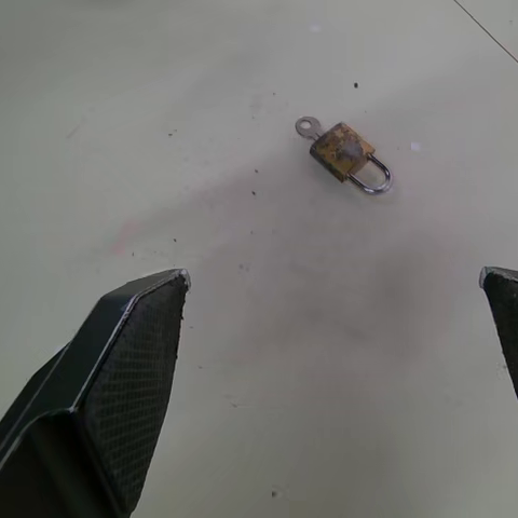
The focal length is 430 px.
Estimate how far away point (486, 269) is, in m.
0.105
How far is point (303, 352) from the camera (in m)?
0.157
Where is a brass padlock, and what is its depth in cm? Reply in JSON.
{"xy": [339, 148], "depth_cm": 20.0}
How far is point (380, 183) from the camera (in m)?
0.205
